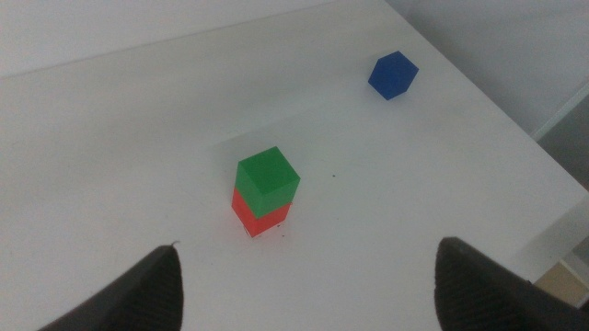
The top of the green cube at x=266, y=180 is 0.11 m above the table.
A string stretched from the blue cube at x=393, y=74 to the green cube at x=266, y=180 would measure 0.34 m.
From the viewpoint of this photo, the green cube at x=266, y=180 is 0.44 m away.
